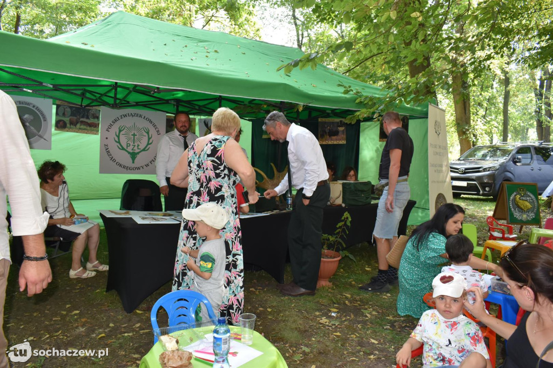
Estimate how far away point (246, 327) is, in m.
1.758
